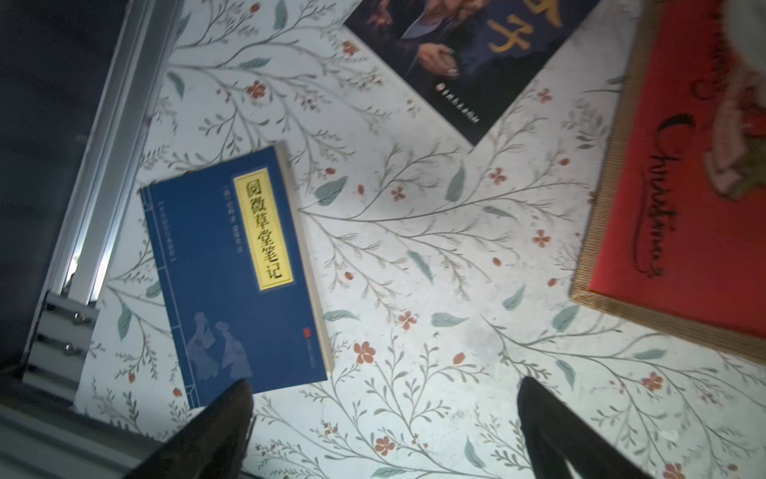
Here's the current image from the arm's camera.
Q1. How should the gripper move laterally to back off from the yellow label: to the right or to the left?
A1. right

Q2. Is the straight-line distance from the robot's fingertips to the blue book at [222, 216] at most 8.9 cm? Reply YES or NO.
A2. NO

